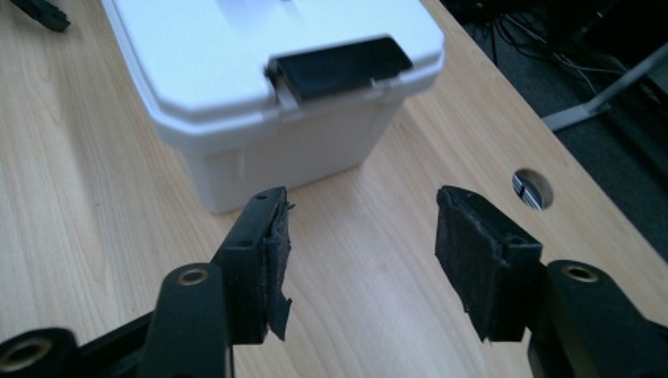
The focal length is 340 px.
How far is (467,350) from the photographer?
27.4 cm

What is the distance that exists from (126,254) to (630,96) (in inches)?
83.36

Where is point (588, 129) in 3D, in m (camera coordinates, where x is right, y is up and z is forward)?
(1.071, 0.247, 1.426)

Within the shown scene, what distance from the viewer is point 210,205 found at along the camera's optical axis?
262 millimetres

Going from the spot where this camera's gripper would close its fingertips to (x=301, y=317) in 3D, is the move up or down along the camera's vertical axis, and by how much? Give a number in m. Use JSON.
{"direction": "down", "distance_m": 0.091}

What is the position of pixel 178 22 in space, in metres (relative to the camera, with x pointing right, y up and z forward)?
(-0.082, 0.089, 0.182)

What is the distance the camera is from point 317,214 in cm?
29.9

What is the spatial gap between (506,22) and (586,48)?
40.9cm

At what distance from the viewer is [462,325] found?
0.925 feet

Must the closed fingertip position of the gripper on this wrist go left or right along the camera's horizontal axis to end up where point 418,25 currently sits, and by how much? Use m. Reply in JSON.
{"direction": "right", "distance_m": 0.046}

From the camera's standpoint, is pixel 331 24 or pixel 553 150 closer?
pixel 331 24

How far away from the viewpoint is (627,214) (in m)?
1.26

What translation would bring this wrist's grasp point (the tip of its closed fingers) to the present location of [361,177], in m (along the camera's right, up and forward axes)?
(0.018, 0.017, 0.213)

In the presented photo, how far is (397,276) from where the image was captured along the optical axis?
0.949 ft

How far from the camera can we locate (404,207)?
32.1 centimetres

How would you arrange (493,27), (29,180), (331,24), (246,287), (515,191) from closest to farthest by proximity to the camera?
(246,287)
(331,24)
(29,180)
(515,191)
(493,27)

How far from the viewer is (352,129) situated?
251 mm

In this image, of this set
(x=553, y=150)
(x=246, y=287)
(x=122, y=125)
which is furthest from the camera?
(x=553, y=150)

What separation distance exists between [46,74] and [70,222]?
148 millimetres

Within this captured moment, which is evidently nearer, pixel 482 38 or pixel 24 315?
pixel 24 315

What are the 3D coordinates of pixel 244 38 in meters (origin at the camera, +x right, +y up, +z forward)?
(-0.048, 0.082, 0.187)

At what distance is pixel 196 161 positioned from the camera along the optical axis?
20.6cm

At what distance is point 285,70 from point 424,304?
21.6cm

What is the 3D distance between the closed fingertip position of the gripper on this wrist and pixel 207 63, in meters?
0.12

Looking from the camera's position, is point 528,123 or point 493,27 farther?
point 493,27

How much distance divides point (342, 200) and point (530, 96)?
1.44 m

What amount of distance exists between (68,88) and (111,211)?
0.13 m
